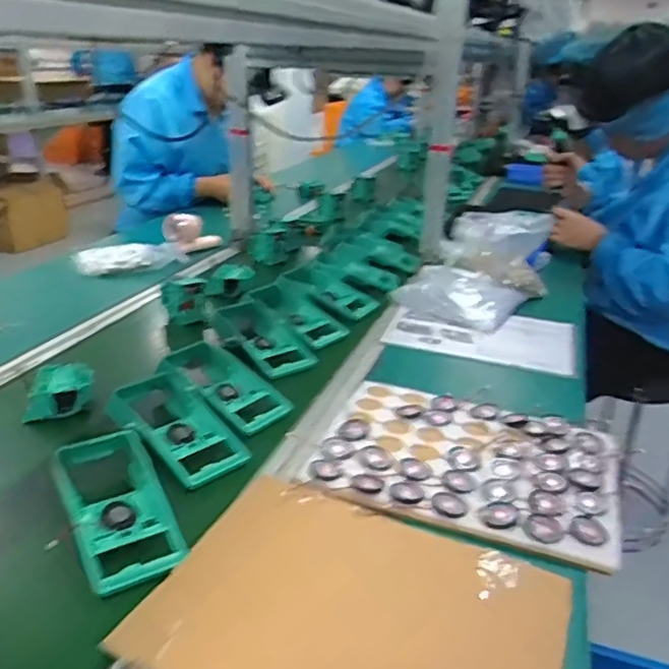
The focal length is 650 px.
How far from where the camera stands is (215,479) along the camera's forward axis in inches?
28.13

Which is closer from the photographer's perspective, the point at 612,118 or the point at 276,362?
the point at 276,362

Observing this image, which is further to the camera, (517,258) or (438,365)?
(517,258)

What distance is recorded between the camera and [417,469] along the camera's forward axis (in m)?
0.71

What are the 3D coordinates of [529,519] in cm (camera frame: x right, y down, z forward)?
(19.5, 18.5, 64.8)

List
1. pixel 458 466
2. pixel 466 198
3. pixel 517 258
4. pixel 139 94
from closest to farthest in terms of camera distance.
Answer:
pixel 458 466, pixel 517 258, pixel 139 94, pixel 466 198

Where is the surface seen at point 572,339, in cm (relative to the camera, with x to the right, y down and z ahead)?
(40.6, 0.8, 110.0)

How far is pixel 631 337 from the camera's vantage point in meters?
1.54

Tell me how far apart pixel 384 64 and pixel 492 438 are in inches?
31.51

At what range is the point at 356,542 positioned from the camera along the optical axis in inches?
23.68

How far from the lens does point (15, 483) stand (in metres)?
0.81

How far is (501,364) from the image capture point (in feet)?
3.37

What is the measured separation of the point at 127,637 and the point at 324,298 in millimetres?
760

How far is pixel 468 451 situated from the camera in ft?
2.46

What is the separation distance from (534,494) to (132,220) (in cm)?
168.2

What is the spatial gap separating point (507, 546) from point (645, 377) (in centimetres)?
118.5

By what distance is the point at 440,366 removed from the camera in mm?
1091

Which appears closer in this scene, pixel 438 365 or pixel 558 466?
pixel 558 466

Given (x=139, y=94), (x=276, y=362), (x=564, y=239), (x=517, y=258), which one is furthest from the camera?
(x=139, y=94)

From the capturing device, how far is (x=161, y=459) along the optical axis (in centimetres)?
70.3

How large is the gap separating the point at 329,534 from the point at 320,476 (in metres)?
0.10

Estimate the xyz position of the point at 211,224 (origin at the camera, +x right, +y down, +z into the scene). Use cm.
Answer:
(-38.4, -34.6, 202.1)

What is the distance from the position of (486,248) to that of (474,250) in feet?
0.12
